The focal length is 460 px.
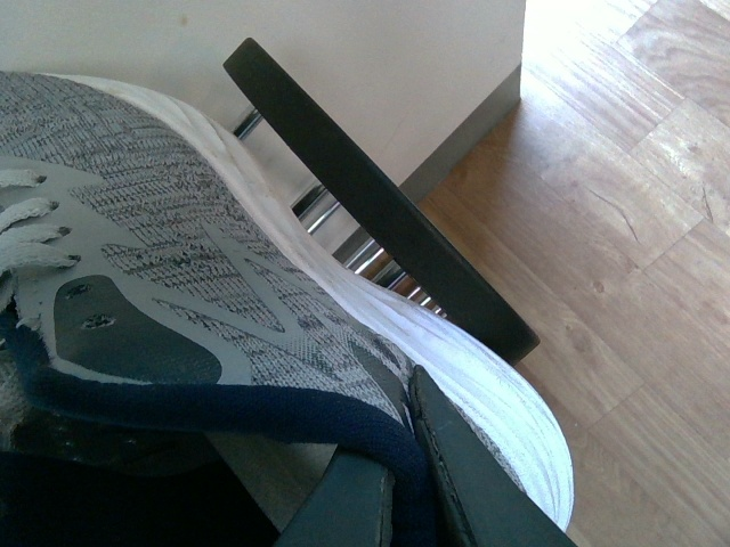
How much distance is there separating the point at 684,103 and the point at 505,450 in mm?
722

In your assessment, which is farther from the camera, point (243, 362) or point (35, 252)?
point (35, 252)

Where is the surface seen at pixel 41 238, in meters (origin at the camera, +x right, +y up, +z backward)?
(-0.077, 0.010, -0.107)

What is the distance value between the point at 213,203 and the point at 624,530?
701mm

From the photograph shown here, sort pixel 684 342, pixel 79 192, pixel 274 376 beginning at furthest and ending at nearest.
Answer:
pixel 684 342, pixel 79 192, pixel 274 376

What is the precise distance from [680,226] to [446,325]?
625 millimetres

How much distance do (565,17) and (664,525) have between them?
73.5 cm

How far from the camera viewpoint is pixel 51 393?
2.90 inches

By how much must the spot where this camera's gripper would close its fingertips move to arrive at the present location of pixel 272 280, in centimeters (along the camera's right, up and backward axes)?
(-2.9, 2.2, -0.5)

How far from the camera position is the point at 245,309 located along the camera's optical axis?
9.1 cm

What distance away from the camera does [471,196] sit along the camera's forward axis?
703 millimetres

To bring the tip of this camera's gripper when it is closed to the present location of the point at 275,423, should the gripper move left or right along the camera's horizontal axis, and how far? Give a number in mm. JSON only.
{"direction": "left", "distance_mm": 21}

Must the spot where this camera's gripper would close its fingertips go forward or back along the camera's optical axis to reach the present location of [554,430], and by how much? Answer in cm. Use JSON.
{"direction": "forward", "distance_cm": 3.0}

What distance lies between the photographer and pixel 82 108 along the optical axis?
0.504ft

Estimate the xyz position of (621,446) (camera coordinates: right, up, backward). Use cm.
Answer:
(34.6, -22.6, -60.8)

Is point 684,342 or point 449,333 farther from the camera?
point 684,342

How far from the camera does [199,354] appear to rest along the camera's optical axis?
7.7 centimetres

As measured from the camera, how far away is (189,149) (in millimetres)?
157

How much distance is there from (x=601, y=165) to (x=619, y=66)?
0.15 meters

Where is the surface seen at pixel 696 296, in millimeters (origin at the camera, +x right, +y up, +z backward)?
(443, -24, -602)

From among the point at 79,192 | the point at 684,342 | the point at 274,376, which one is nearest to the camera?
the point at 274,376

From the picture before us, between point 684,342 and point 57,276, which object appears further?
point 684,342

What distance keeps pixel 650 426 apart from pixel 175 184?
2.228ft

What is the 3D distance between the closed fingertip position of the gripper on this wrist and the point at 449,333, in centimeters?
4.6

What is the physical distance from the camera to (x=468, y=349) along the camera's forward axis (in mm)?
138

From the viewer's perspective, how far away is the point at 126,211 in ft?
0.40

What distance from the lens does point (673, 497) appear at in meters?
0.59
